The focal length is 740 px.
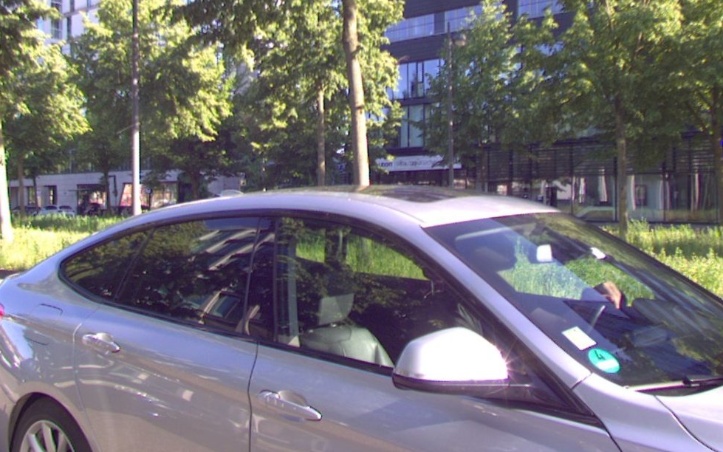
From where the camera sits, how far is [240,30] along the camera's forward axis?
11.6m

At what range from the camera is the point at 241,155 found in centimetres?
4711

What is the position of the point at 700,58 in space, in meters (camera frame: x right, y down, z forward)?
(8.00, -3.89, 18.10)

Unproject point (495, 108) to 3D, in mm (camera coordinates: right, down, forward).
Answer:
(5807, -4995, 32594)

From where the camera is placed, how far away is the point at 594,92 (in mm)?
18592

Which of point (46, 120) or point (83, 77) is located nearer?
point (83, 77)

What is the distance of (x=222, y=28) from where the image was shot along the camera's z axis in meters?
11.6

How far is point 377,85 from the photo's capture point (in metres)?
27.9

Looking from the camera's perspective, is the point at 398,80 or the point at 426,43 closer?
the point at 398,80

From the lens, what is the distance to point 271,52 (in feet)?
80.5

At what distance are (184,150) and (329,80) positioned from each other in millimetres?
21581

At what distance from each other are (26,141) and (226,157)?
1295cm

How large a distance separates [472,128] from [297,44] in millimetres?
10005

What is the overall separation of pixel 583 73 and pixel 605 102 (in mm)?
1138

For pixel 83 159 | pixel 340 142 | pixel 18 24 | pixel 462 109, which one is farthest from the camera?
pixel 83 159

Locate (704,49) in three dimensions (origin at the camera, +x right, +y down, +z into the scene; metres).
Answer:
(8.13, -4.10, 18.14)

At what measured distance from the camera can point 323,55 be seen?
79.4 feet

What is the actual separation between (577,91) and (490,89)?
13.8 meters

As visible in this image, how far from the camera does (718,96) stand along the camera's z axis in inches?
1117

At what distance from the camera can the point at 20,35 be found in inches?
594

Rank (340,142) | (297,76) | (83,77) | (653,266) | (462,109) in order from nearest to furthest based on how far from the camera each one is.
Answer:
1. (653,266)
2. (297,76)
3. (83,77)
4. (462,109)
5. (340,142)

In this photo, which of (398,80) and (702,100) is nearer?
(398,80)

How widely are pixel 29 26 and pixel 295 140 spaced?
2239 cm
